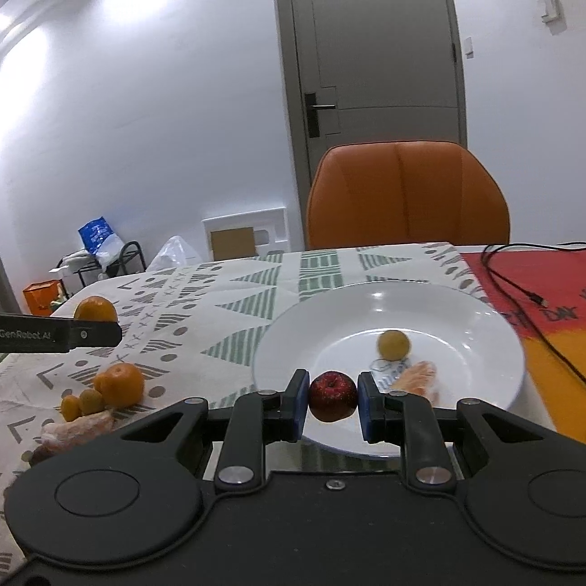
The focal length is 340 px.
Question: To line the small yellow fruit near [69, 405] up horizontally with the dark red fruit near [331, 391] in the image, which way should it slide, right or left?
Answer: Right.

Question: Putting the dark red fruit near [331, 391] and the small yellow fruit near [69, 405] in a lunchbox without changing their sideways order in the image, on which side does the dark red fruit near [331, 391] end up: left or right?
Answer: Right.

